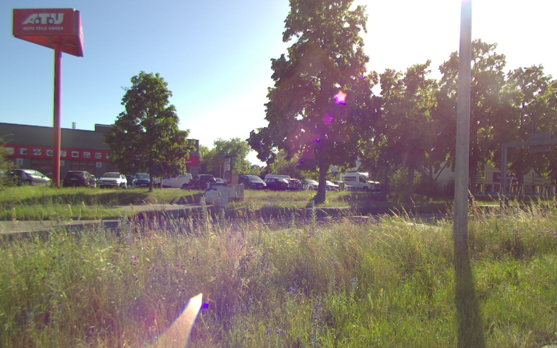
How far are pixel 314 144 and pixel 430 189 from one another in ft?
79.8

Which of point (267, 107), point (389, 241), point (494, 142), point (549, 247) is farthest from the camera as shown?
point (494, 142)

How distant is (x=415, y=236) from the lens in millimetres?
5305

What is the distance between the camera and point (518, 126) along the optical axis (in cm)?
4083

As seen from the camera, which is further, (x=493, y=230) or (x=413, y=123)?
(x=413, y=123)

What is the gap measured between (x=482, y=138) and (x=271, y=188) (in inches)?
877

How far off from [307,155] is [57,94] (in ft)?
70.6

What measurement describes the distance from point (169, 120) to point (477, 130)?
33.0 m

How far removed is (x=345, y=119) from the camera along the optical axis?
27.6 m

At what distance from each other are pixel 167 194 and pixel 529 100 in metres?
42.8

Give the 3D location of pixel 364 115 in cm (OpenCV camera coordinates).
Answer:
(638, -416, 2604)

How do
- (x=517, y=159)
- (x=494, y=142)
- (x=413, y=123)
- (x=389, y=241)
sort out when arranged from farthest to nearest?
(x=517, y=159) > (x=494, y=142) > (x=413, y=123) > (x=389, y=241)

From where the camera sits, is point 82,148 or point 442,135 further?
point 82,148

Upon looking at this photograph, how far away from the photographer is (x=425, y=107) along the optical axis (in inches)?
1138

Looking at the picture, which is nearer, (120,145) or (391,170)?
(120,145)

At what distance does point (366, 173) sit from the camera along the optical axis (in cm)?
4127

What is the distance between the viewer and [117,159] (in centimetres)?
2730

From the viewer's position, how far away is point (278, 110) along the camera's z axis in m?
24.9

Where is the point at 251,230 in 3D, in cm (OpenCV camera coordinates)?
(-39, 78, 508)

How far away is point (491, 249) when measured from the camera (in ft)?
20.2

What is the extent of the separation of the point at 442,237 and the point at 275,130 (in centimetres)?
2096

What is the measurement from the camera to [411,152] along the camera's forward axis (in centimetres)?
3112

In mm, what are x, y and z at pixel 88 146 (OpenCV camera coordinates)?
(-26511, -3752, 49523)
